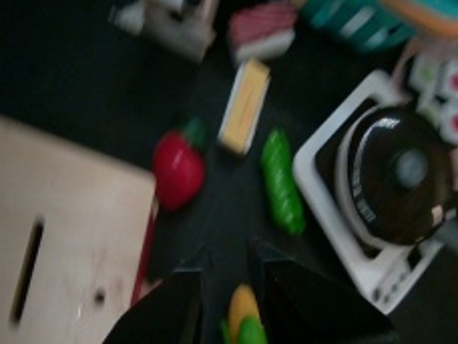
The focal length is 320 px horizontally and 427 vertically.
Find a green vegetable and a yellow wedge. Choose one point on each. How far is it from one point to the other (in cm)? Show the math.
Green vegetable: at (282, 182), depth ≈ 33.4 cm
Yellow wedge: at (246, 103), depth ≈ 33.4 cm
Difference across the image ≈ 7.3 cm
Depth difference = 33.4 − 33.4 = 0.0 cm
Straight-line distance = √(difference across the image² + depth difference²) = √(7.3² + 0.0²) = 7.3 cm
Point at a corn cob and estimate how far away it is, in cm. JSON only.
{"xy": [246, 340], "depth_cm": 29.4}
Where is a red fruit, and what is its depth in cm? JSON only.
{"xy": [181, 167], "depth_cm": 29.6}
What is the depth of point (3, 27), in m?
0.323
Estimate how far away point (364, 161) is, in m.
0.296
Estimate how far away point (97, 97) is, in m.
0.332
